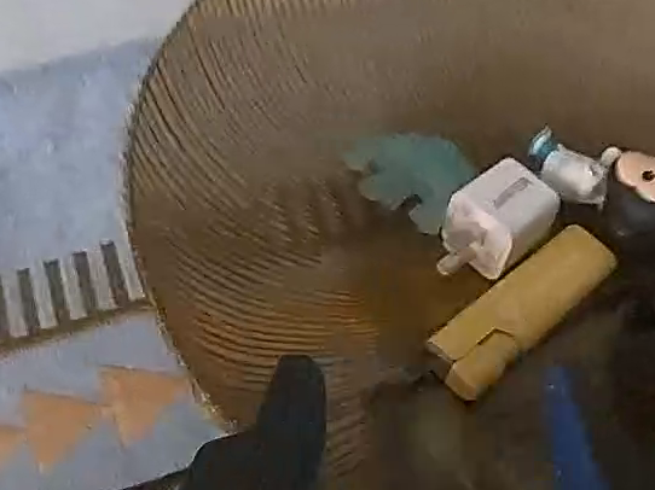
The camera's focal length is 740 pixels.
With the dark-haired doll as the reference, is the yellow tube down or up on screen?
=> down
Horizontally in the image, is the white charger on the left or the right of the amber ribbed bowl seen at (x=317, y=57)?
=> right
To reach the amber ribbed bowl seen at (x=317, y=57), does the yellow tube need to go left or right, judging by the image?
=> left
If the robot picked up the yellow tube, which horizontal direction would it need to carry it to reach the dark-haired doll?
=> right
On the screen, to get to the amber ribbed bowl seen at (x=317, y=57), which vertical direction does the dark-haired doll need to take?
=> up
I need the image direction: is the white charger up or down from the yellow tube in this shot?
=> up
